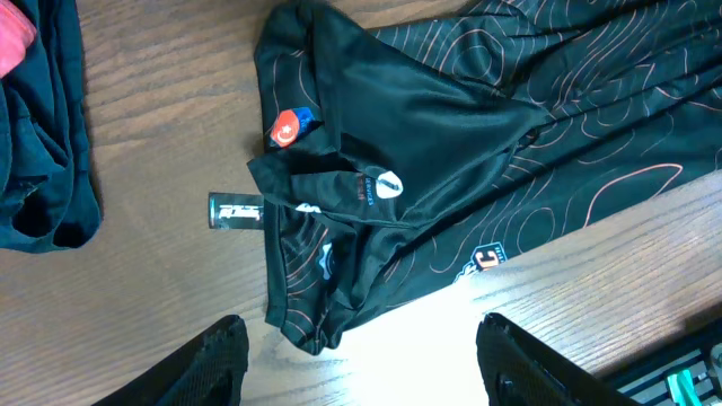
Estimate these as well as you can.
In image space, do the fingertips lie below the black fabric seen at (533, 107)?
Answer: Yes.
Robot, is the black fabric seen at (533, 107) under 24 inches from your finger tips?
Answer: yes
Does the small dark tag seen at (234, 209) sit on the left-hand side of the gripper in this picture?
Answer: yes
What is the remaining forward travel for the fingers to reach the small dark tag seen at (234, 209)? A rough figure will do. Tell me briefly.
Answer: I'd say 8 inches.
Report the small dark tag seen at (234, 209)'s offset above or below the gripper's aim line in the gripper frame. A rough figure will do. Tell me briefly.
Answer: You'd move 3 inches down.
